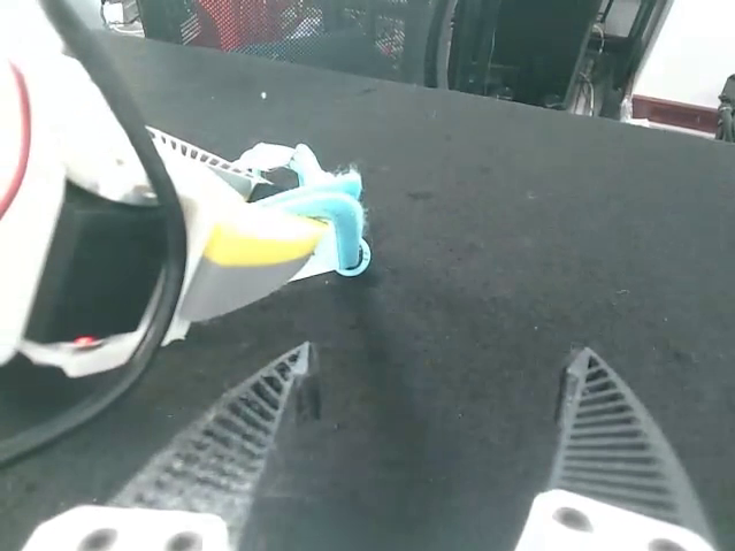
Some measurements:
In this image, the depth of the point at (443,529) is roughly 21 cm.
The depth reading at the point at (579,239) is 30 cm.
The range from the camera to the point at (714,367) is 25 cm.
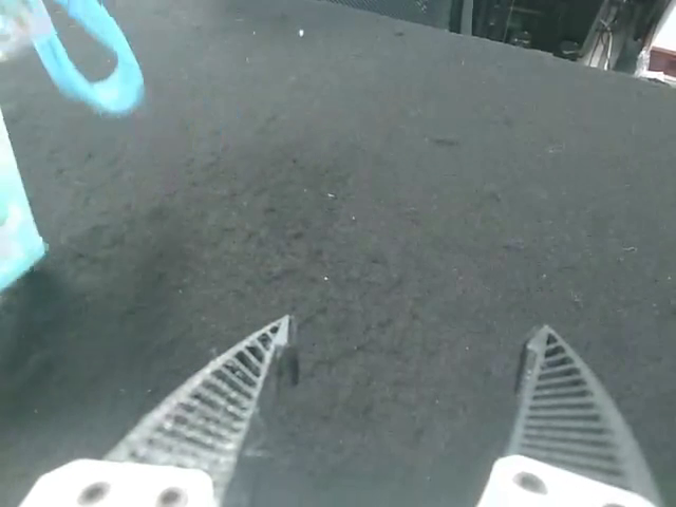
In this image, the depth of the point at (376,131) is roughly 32 cm.
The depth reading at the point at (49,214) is 29 cm.
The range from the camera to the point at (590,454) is 8 cm.
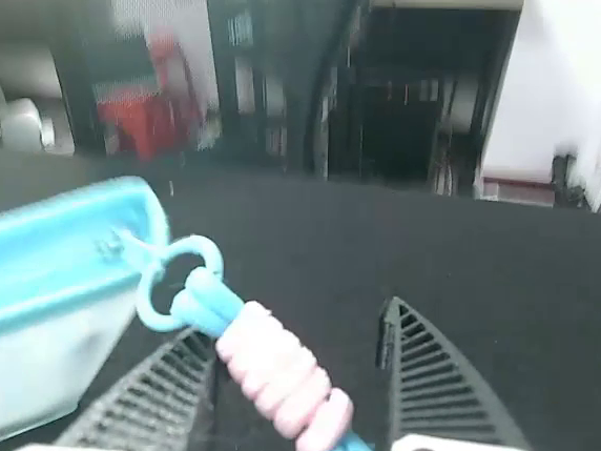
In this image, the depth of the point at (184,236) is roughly 39 cm.
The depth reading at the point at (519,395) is 27 cm.
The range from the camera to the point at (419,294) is 34 cm.
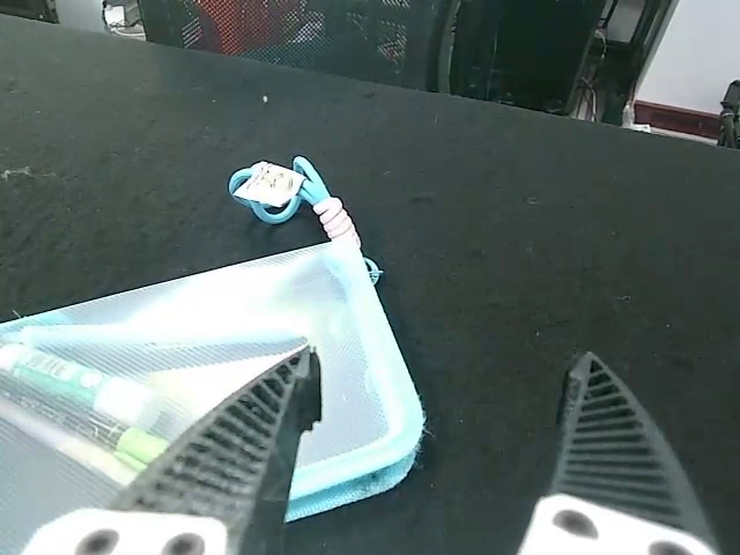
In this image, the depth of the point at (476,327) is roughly 29 cm.
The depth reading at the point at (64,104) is 42 cm.
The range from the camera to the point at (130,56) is 47 cm.
